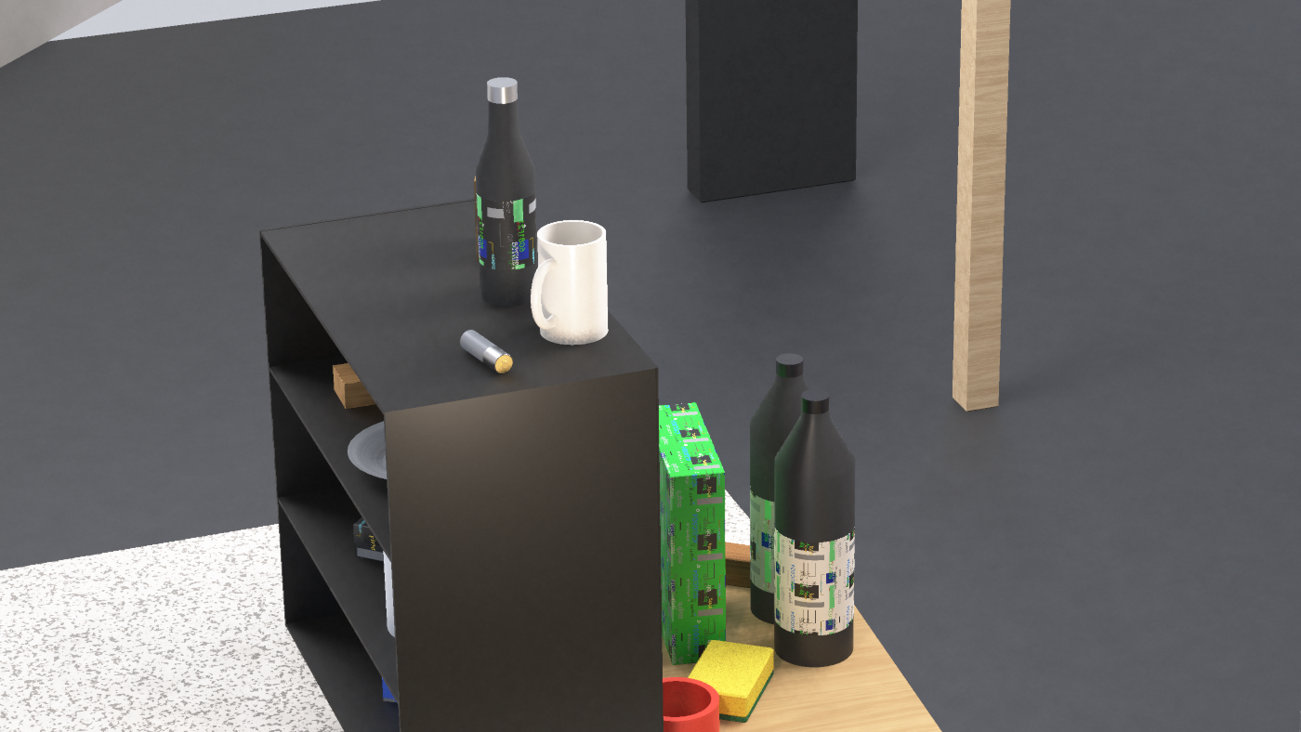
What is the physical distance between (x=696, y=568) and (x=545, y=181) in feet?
11.457

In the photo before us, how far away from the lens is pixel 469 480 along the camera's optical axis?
11.201 feet

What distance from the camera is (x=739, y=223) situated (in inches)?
277.34

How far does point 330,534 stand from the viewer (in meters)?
3.822

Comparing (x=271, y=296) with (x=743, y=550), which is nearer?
(x=271, y=296)

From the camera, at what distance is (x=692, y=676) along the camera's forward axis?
12.444ft

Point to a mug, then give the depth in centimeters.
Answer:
(571, 282), 346.3 centimeters

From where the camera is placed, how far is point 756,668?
3.807 metres

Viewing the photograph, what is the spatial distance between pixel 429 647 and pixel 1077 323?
3.281 m

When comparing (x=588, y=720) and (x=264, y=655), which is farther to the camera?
(x=264, y=655)

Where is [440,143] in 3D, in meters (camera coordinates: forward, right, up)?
(7.475, -0.448, 0.474)

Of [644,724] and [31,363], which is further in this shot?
[31,363]

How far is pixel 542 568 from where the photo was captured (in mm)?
3482

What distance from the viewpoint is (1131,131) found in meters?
7.482

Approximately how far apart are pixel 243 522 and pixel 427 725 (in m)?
2.416

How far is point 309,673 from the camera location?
12.729ft

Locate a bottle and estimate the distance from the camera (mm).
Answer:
(814, 540), 3808 mm

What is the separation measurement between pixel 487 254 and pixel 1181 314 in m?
3.254

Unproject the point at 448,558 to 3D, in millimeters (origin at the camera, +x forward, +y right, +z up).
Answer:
(3440, -198, -189)
